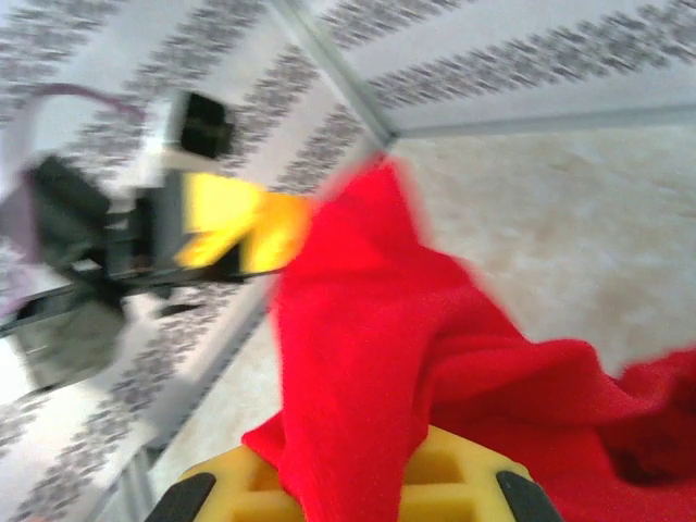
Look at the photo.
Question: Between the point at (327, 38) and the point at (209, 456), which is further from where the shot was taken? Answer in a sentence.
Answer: Comparing the point at (209, 456) with the point at (327, 38), the object at greater depth is the point at (327, 38).

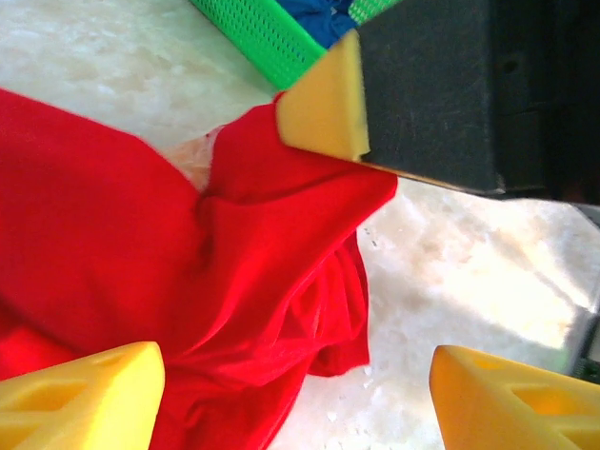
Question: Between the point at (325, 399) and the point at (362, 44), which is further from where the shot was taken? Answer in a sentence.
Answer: Comparing the point at (362, 44) with the point at (325, 399), the object at greater depth is the point at (325, 399).

